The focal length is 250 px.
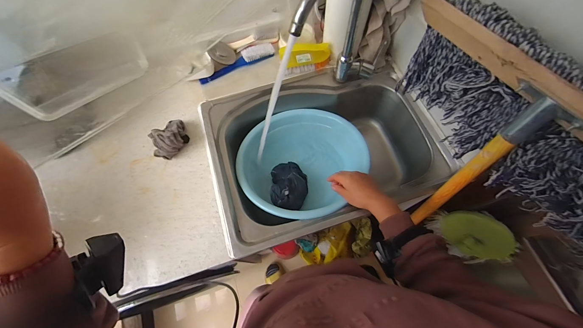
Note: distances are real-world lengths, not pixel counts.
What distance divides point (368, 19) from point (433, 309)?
0.639 meters

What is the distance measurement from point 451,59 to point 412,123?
23.4 centimetres

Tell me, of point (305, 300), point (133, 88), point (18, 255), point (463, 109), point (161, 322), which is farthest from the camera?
point (161, 322)

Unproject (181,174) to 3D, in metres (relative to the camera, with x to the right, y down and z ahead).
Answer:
(-0.271, 0.026, 0.612)

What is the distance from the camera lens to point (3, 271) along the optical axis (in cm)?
18.5

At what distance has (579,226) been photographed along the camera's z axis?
340 mm

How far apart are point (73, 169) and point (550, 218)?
0.960 meters

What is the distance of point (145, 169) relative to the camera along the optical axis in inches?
24.32

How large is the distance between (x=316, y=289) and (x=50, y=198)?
28.24 inches

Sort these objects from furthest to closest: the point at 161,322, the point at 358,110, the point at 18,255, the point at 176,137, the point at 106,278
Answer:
the point at 161,322 > the point at 358,110 > the point at 176,137 > the point at 106,278 > the point at 18,255

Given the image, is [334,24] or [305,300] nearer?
[305,300]

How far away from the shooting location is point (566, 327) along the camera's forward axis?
7.98 inches

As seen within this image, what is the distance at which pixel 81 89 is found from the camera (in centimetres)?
32.5

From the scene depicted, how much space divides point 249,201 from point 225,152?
0.141 metres

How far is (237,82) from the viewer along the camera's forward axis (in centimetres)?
71.2

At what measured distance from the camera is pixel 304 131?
76.5 cm

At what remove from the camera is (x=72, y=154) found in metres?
0.636

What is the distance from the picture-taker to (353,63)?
0.660m

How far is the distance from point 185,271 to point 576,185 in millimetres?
670

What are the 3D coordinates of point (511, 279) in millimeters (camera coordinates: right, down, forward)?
(645, 338, 727)

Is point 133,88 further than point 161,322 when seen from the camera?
No

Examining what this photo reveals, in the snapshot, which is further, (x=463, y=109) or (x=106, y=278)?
(x=463, y=109)

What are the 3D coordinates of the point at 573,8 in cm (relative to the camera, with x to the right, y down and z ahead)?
(33.8, -18.6, 29.8)
